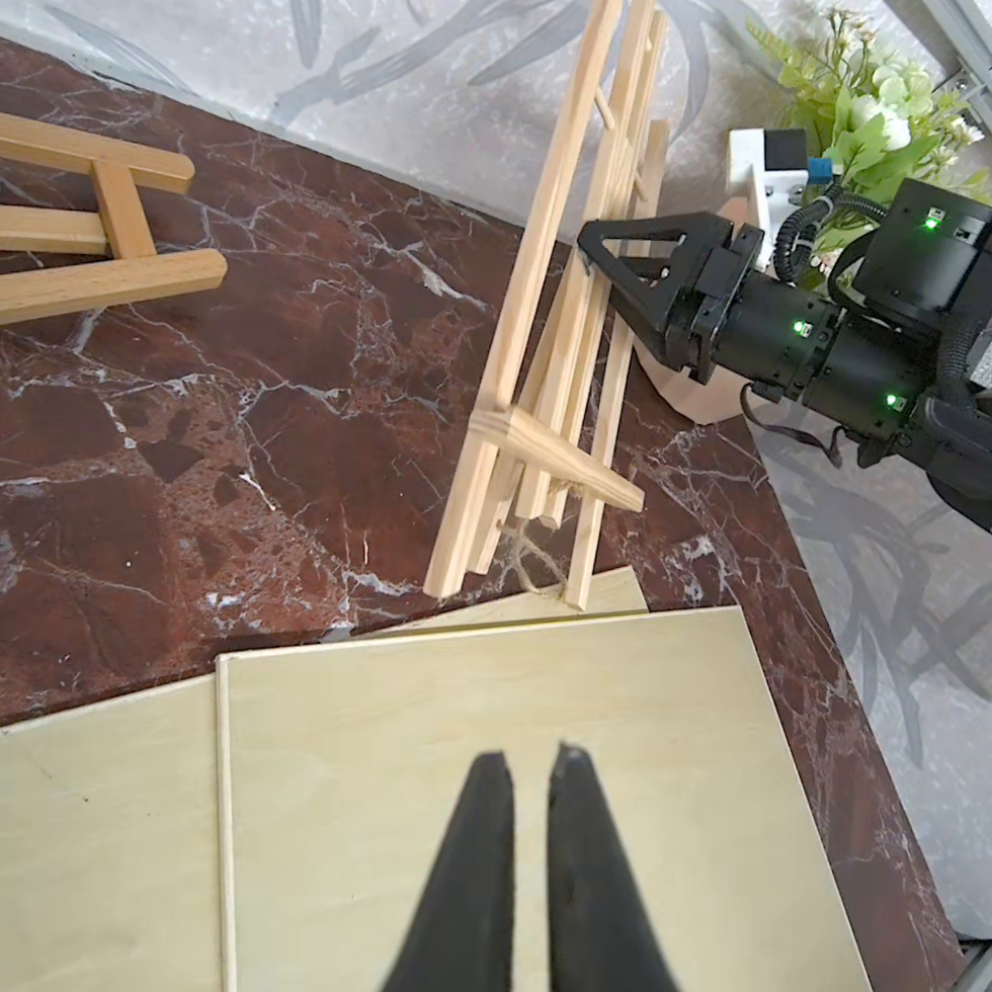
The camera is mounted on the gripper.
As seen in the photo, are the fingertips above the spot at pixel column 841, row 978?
yes
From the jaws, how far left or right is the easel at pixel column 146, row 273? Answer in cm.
left 21.2 centimeters
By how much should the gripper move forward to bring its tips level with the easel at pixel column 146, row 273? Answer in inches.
11.9 inches
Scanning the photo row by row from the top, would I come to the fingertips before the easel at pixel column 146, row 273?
no
